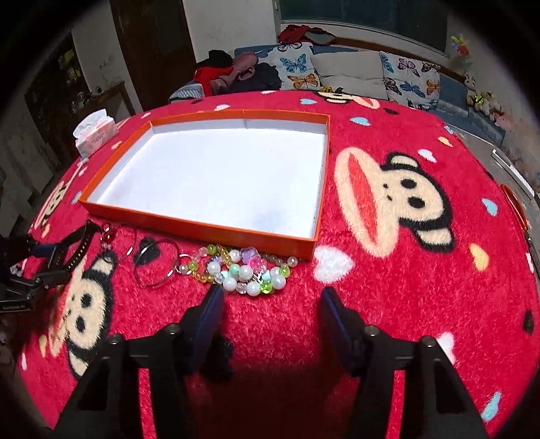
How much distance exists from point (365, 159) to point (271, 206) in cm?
13.1

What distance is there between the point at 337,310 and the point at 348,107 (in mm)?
357

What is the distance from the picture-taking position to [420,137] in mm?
242

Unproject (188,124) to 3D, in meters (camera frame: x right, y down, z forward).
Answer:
(-0.131, -0.176, 0.282)

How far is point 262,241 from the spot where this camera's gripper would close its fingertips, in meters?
0.04

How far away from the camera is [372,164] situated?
8.27 inches

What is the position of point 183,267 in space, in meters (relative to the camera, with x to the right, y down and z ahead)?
(-0.070, 0.027, 0.156)

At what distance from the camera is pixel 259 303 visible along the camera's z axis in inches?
5.52

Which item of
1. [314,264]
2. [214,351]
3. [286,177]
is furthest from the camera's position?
[286,177]

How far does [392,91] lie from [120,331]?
1899 millimetres

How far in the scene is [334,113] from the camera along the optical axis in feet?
0.94

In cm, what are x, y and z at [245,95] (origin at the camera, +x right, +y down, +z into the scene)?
(-5.4, -29.7, 37.4)

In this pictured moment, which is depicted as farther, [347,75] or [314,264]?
[347,75]

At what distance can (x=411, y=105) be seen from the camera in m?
1.12

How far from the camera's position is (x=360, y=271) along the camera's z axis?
5.71 inches

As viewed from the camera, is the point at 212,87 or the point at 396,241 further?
the point at 212,87

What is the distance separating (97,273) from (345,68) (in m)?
1.83

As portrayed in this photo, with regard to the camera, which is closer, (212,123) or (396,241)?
(396,241)

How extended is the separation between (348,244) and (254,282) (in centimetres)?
8.1

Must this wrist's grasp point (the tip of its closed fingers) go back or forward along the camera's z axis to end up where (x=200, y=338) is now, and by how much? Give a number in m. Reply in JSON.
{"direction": "back", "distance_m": 0.052}

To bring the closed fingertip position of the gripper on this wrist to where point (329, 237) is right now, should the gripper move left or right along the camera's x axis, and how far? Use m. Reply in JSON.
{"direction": "right", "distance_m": 0.047}

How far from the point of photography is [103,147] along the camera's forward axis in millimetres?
359

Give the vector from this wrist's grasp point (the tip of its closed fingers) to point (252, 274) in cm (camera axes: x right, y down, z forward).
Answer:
(-1.3, -0.9, 0.8)

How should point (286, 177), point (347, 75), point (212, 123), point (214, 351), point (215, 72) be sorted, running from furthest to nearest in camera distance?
point (347, 75) > point (215, 72) > point (212, 123) > point (286, 177) > point (214, 351)

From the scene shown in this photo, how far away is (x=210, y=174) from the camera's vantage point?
219 mm

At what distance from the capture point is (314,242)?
0.13 meters

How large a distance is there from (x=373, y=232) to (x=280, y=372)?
13.1 centimetres
